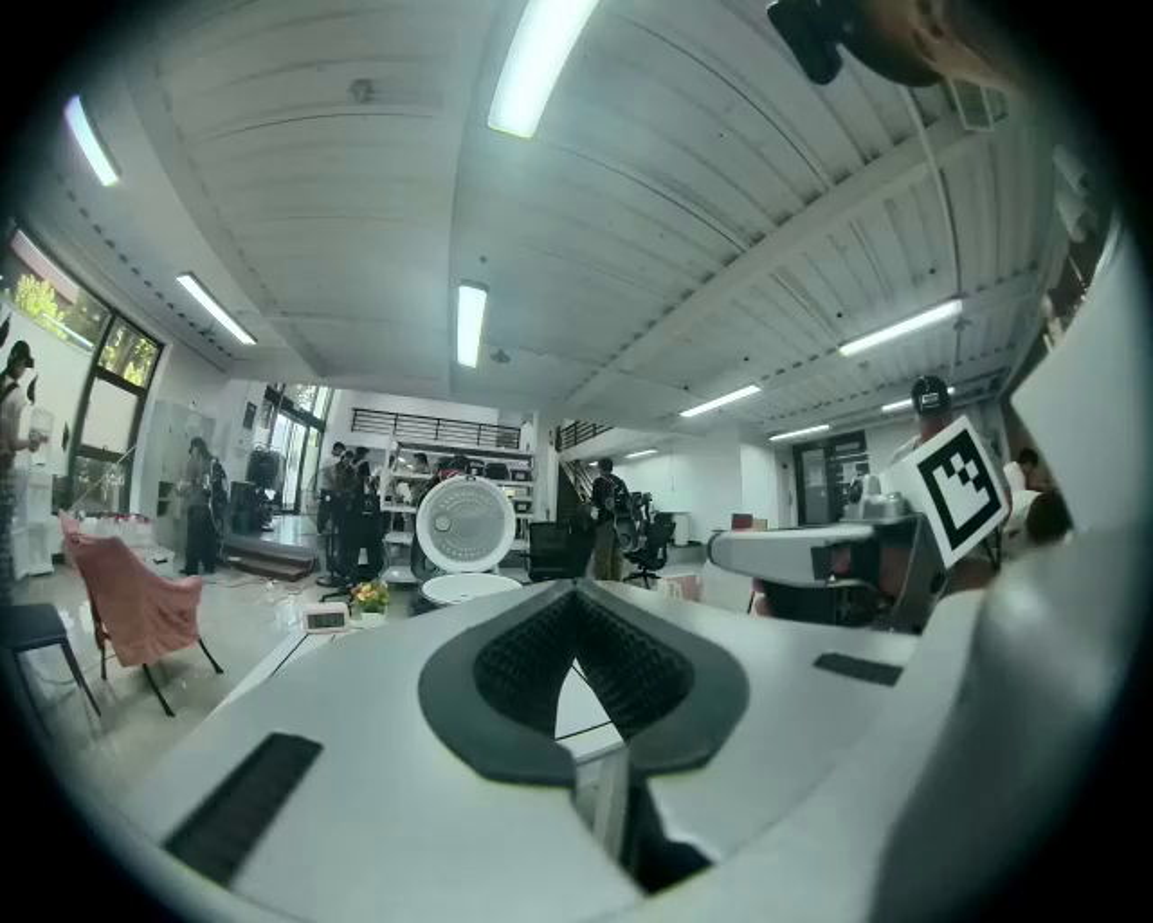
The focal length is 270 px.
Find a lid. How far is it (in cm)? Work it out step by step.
Pixel: (465, 520)
Opposite edges: (417, 524), (514, 524)
Apparent size = 514 − 417 = 97 px
True size ≈ 27.0 cm
Distance from the camera = focal length × true size ÷ apparent size = 270 × 27.0 ÷ 97 = 75.2 cm
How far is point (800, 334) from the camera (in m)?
2.266
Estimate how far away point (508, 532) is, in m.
0.762
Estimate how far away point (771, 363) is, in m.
2.929
